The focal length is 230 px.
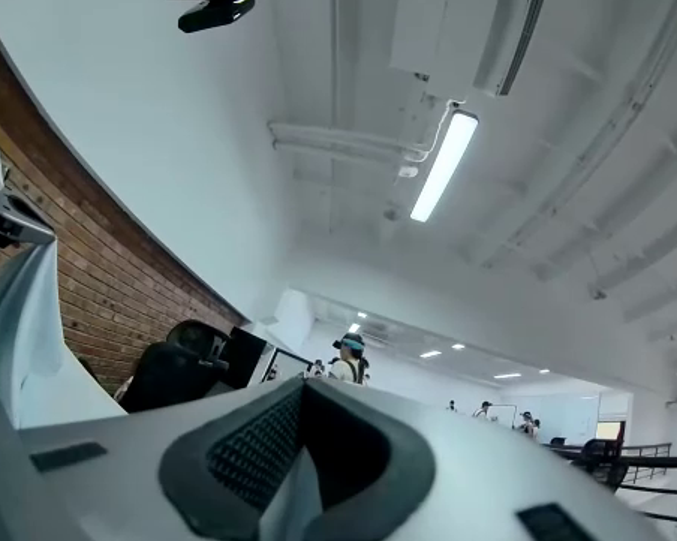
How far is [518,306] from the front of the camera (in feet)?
9.875

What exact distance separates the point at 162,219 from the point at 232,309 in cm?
157.7

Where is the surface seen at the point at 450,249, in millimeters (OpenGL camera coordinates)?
(1721, 314, -3363)

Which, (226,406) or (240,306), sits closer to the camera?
(226,406)

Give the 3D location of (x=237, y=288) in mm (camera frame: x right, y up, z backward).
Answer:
(-1005, -185, -2117)

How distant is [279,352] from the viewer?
2160 mm

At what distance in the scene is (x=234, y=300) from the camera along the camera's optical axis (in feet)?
6.954

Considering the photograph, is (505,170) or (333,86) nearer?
(333,86)

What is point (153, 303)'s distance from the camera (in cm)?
122.9

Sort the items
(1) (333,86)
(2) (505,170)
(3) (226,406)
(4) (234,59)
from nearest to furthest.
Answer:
(3) (226,406) → (4) (234,59) → (1) (333,86) → (2) (505,170)

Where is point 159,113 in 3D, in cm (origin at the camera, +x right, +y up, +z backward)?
(-81.9, 74.8, -73.4)

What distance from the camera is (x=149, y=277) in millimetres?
1144

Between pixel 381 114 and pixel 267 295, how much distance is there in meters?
2.503

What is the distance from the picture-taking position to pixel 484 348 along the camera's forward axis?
2.800 m

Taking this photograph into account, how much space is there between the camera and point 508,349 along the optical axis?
2783 millimetres

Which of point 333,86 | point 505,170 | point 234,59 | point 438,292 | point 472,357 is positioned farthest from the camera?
point 472,357

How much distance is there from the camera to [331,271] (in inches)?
125.28

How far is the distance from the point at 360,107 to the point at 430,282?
2.393 m

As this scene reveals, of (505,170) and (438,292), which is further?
(438,292)

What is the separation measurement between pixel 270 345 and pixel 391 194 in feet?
6.750

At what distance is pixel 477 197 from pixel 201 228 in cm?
283.2

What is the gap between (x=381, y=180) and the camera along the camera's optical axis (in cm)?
236.3

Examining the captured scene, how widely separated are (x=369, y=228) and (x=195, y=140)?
8.601 ft
